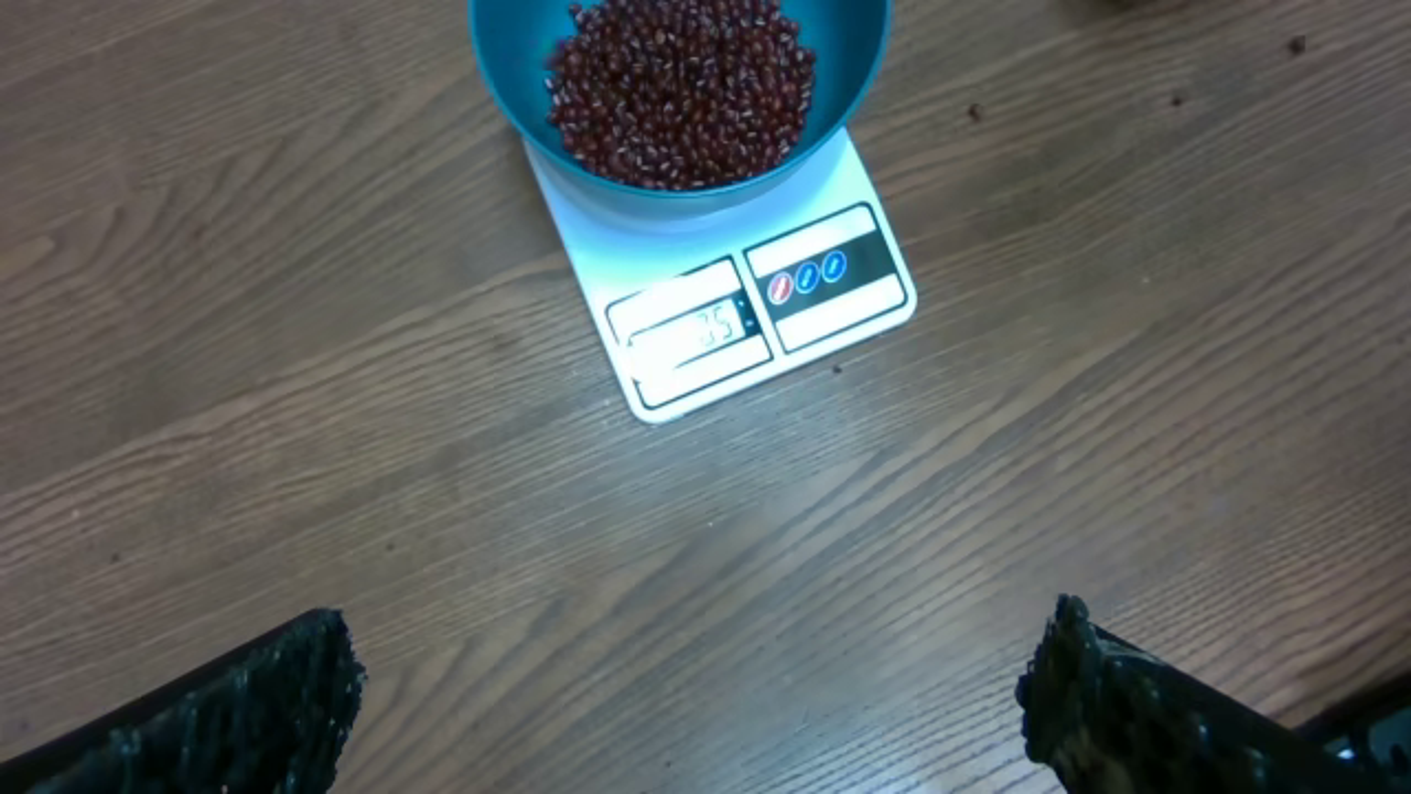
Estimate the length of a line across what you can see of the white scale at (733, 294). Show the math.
Actual span ~ 15.1 cm
Opposite edges: (583, 289), (865, 173)
Apparent span = sqrt((865 - 583)**2 + (289 - 173)**2) = 305 px
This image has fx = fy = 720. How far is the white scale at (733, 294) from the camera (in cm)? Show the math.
Depth = focal length * actual span / apparent span = 720 * 15.1 / 305 = 35.6 cm
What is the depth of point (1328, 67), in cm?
38.8
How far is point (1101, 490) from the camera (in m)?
0.360
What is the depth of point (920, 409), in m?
0.365
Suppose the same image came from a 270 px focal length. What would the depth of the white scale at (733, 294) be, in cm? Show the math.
Depth = focal length * actual span / apparent span = 270 * 15.1 / 305 = 13.4 cm
